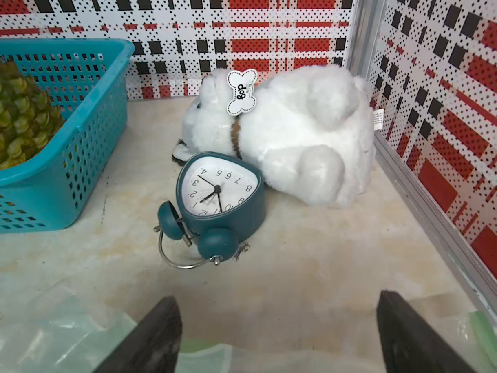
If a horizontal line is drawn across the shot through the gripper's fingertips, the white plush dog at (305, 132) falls above it.
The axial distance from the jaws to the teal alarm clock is 168 mm.
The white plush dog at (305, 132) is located 195 mm from the end effector's fingertips.
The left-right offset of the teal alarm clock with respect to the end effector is 60 mm to the left.
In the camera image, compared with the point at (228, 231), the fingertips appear lower.
